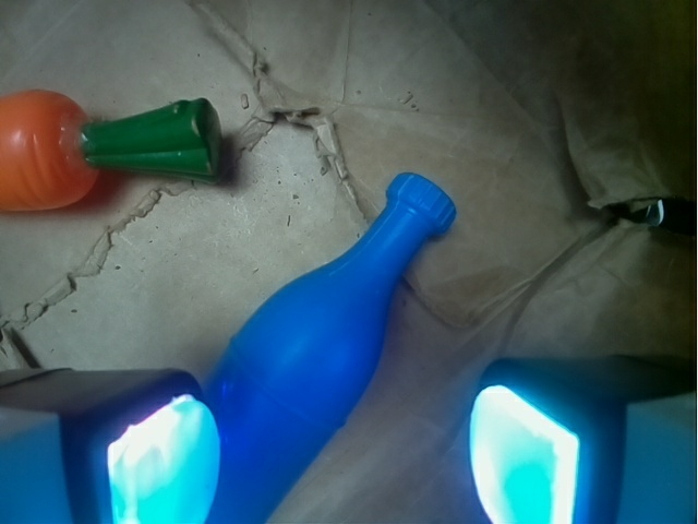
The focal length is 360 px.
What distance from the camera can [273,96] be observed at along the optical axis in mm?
96

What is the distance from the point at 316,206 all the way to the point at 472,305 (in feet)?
0.173

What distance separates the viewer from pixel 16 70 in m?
0.094

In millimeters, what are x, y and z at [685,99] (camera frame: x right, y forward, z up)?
(74, 65, 35)

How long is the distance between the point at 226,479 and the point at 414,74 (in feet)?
0.375

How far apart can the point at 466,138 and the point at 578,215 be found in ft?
0.130

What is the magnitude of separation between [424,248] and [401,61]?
53mm

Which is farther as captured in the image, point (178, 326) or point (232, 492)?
point (178, 326)

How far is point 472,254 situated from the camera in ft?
0.331

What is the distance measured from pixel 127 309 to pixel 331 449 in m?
0.071

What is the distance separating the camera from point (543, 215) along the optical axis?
10.2cm

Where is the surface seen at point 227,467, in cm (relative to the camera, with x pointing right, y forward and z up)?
(-2.3, 7.7, -4.4)

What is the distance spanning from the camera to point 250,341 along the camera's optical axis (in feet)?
0.265

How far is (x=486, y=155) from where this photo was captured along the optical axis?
0.102 meters

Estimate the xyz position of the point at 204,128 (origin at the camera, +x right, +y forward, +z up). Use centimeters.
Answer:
(-2.9, 8.0, 3.1)

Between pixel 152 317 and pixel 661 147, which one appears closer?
pixel 661 147

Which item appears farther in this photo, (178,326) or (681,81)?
(178,326)

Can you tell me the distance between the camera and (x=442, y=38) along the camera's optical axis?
0.099 metres

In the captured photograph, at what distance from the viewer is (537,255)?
0.335ft

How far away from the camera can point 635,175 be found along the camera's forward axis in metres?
0.079

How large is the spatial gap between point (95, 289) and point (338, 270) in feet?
0.233
